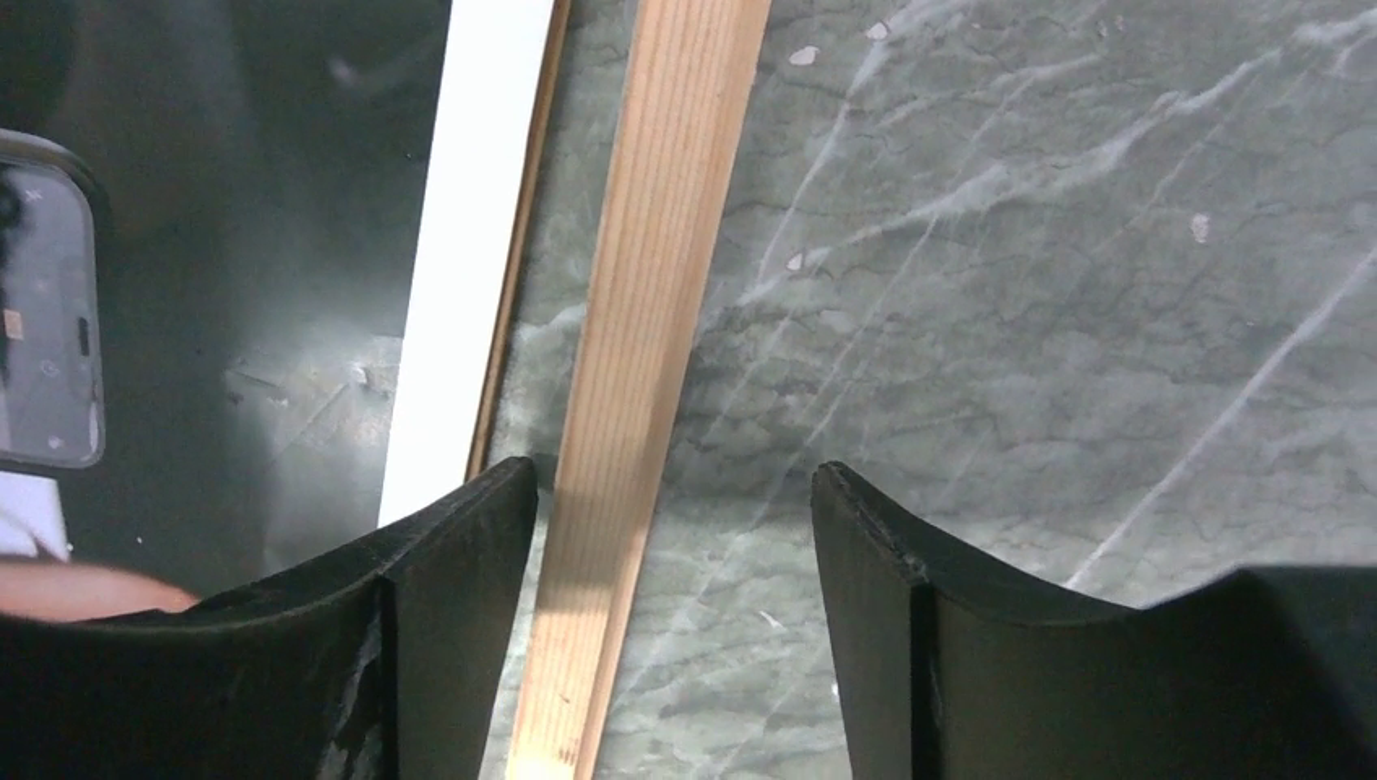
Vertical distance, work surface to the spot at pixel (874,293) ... 0.0 inches
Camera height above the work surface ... 5.3 inches
